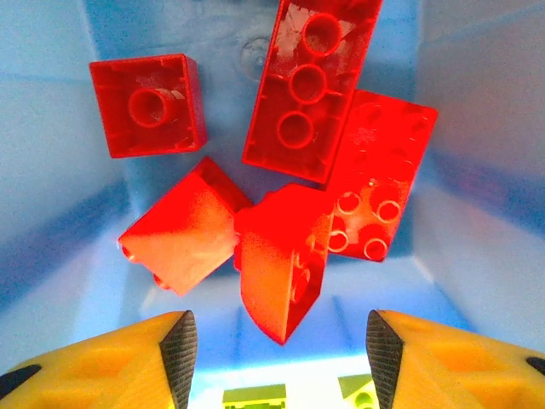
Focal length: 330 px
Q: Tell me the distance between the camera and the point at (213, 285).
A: The depth is 157 millimeters.
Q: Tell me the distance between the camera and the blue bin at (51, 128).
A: The depth is 99 millimeters.
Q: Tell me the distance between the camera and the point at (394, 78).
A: The depth is 135 millimeters.
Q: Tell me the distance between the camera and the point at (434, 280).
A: The depth is 140 millimeters.
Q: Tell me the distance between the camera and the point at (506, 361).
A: The depth is 62 millimeters.
